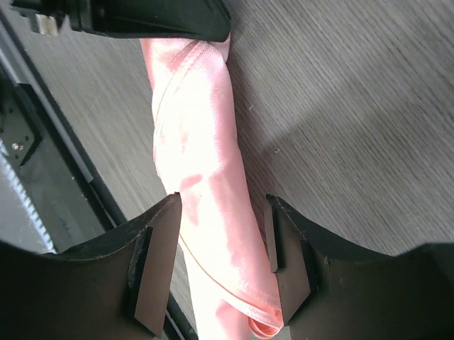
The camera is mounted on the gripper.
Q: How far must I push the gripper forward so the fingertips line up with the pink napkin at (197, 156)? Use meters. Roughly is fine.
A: 0.04 meters.
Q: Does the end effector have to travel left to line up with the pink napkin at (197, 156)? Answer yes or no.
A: Yes.
